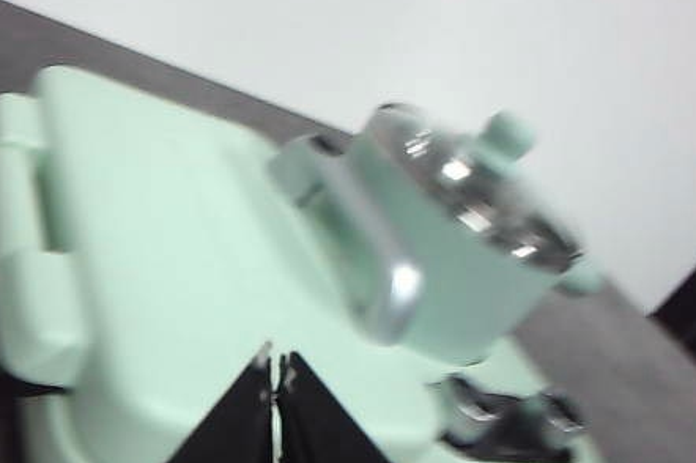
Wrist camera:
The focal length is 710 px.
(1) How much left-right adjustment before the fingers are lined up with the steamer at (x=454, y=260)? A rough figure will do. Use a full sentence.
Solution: The lateral move that lines the hand up with the steamer at (x=454, y=260) is 10 cm right.
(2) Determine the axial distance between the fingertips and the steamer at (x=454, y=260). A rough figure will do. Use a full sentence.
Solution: The approach-axis offset between the TCP and the steamer at (x=454, y=260) is 26 cm.
